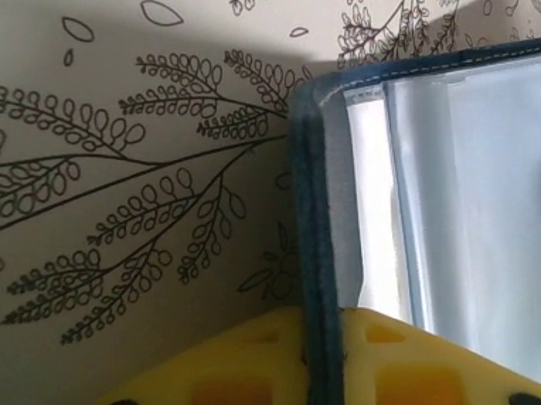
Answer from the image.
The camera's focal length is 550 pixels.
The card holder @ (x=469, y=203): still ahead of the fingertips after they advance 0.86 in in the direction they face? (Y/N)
Y.
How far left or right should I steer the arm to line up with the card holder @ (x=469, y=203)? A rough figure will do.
About 3 cm right, I think.
